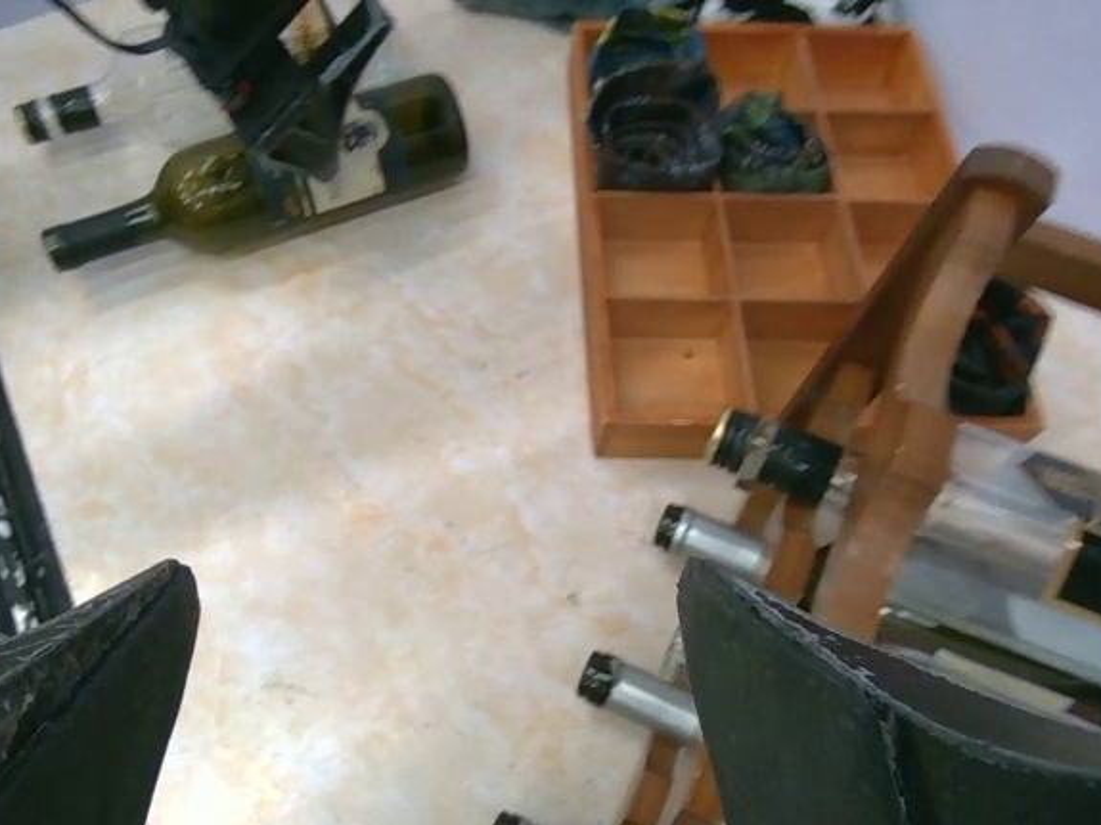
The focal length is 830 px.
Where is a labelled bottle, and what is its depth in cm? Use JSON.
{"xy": [230, 205], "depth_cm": 54.9}
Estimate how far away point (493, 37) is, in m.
0.691
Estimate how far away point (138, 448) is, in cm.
52.9
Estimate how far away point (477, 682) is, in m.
0.466
